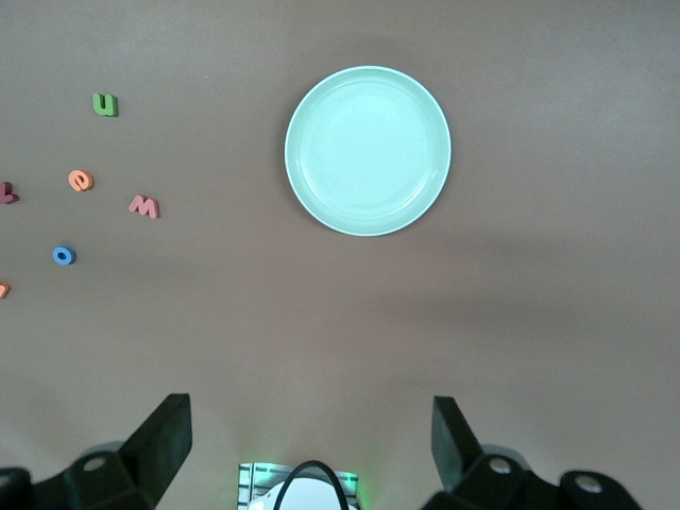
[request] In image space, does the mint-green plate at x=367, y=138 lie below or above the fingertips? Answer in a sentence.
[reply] In the camera image, the mint-green plate at x=367, y=138 is above the fingertips.
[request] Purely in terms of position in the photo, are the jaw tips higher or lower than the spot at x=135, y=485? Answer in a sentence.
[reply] In the photo, the jaw tips appear higher than the spot at x=135, y=485.
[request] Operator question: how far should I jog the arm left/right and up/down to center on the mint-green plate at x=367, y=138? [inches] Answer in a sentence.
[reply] Depth aside, aligning with the mint-green plate needs a move of 1.7 inches right and 6.5 inches up.
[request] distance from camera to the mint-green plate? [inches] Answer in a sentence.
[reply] The camera's distance to the mint-green plate comes out to 19.9 inches.
